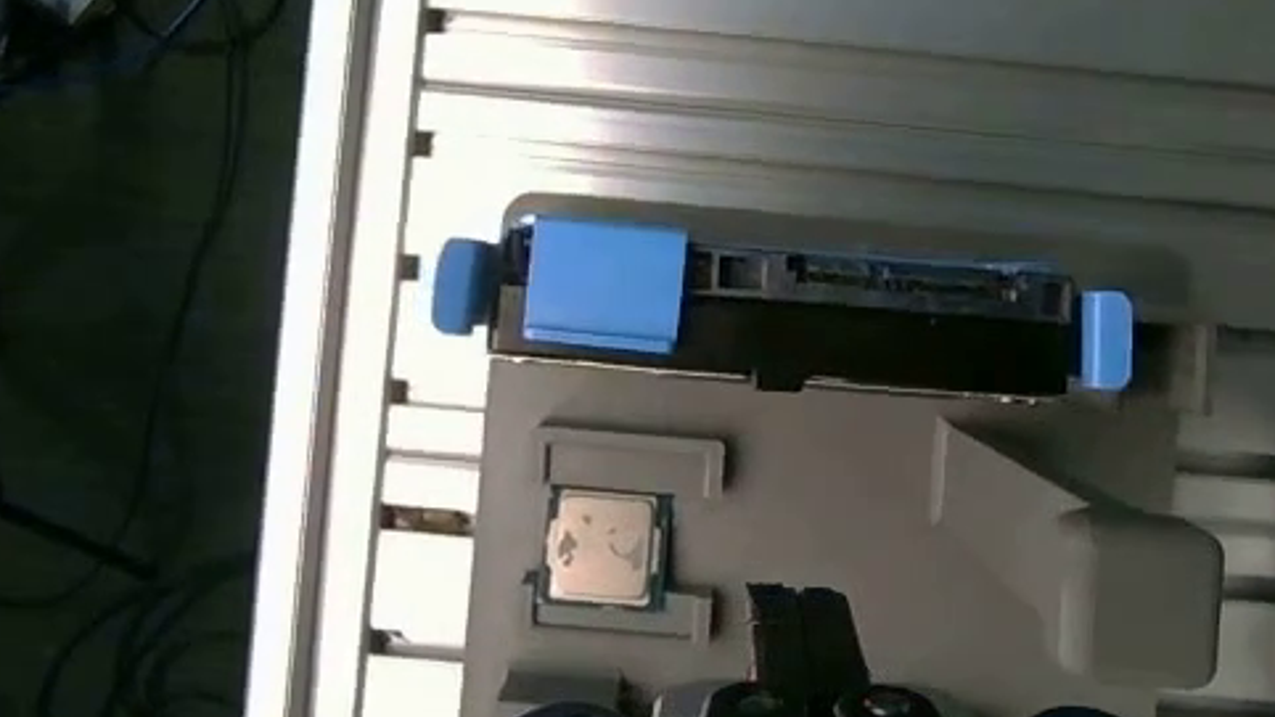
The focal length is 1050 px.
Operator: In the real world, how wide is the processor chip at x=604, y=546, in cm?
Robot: about 3.6 cm
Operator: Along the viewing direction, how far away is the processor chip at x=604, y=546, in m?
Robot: about 0.315 m
